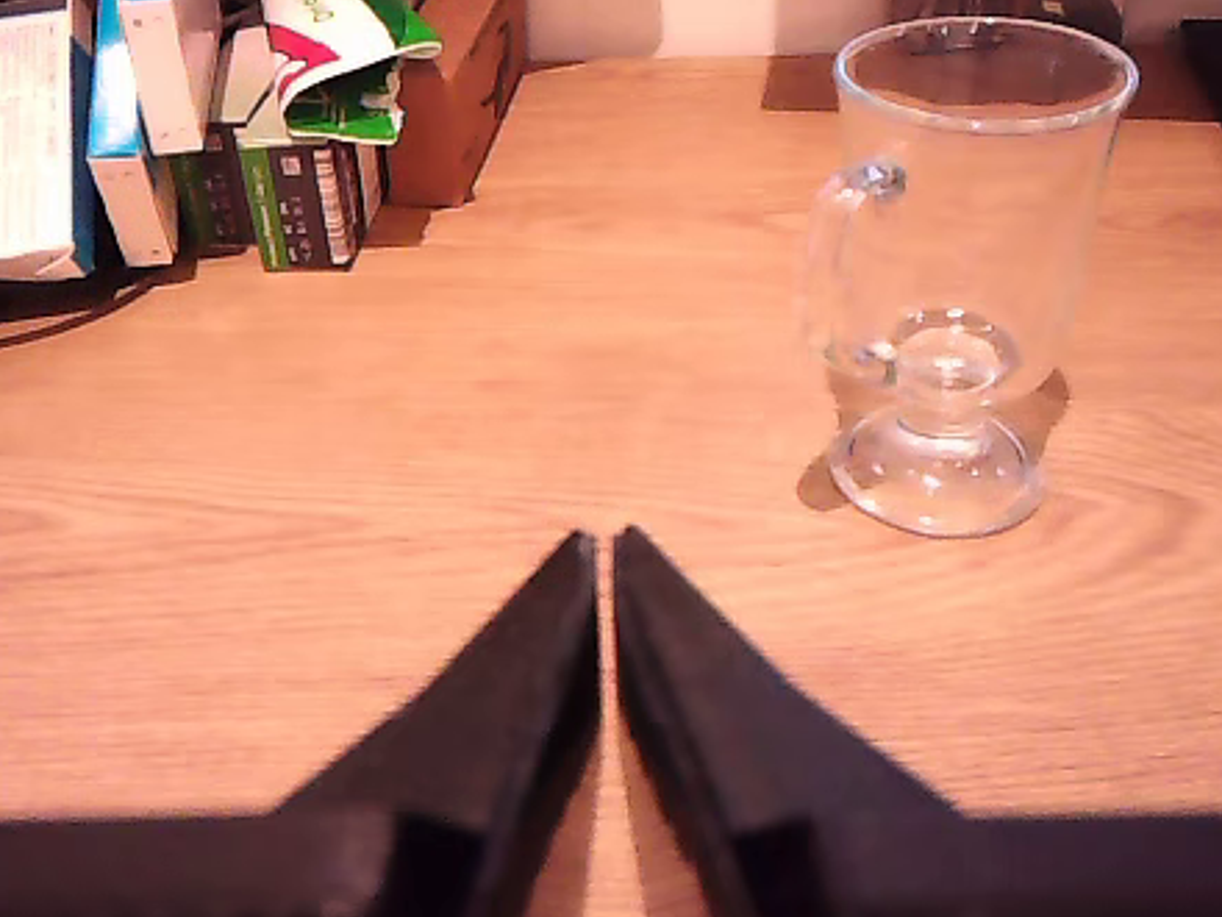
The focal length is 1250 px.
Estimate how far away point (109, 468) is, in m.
0.353
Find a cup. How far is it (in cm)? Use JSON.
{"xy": [976, 123], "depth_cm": 24.8}
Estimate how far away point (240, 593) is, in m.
0.309
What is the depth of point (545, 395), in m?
0.372
